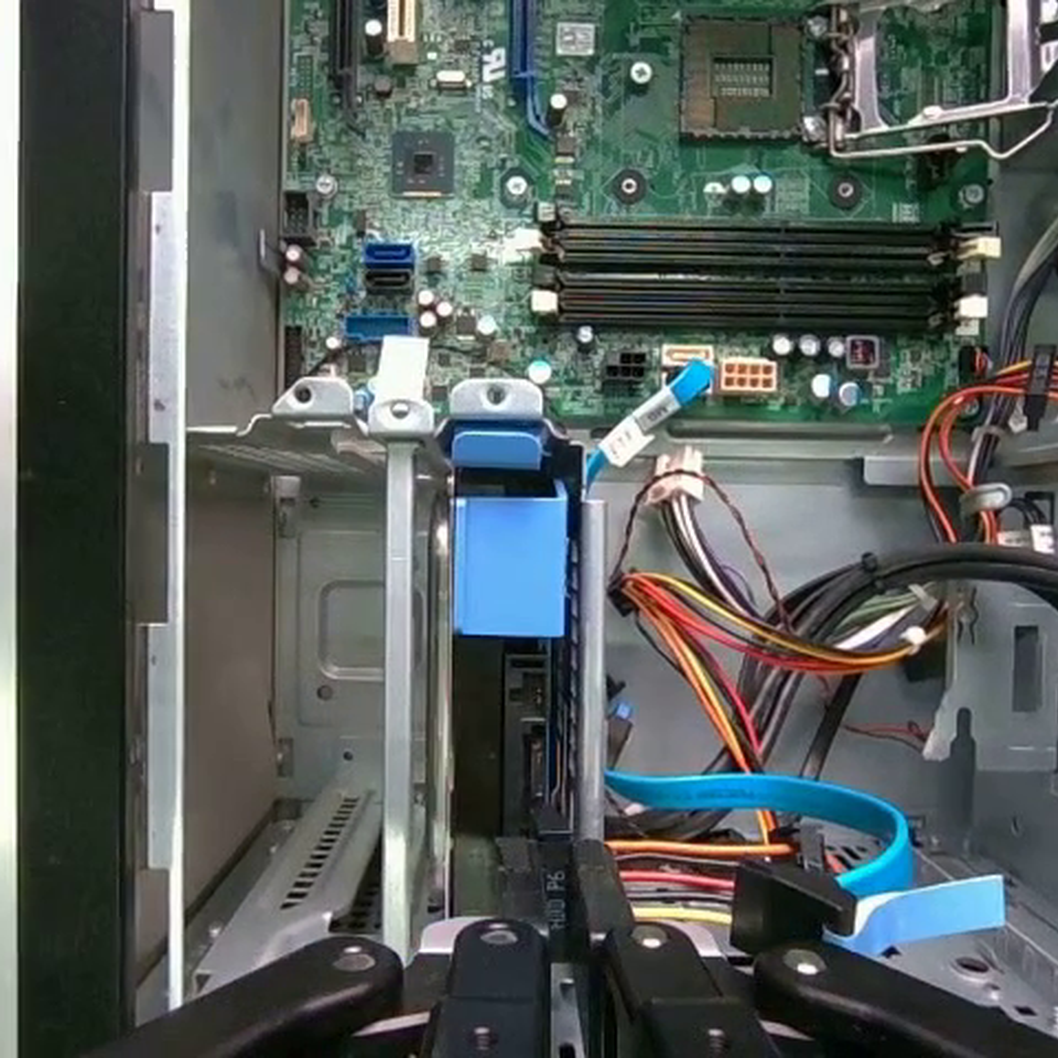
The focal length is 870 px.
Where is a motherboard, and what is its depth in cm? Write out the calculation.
Pixel: (594, 197)
Opposite edges: (285, 212), (988, 212)
Apparent size = 988 − 285 = 703 px
Real size ≈ 24.3 cm
Distance = focal length × real size / apparent size = 870 × 24.3 / 703 = 30.1 cm
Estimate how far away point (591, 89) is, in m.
0.301
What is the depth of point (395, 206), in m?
0.302
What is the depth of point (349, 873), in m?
0.232
